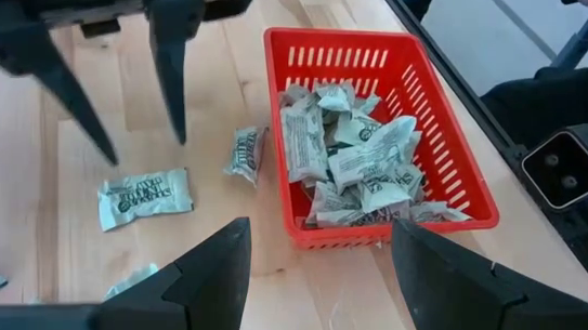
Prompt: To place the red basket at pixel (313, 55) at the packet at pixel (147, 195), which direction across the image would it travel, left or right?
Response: Left.

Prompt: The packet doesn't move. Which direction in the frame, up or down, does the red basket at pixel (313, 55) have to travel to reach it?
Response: Down.

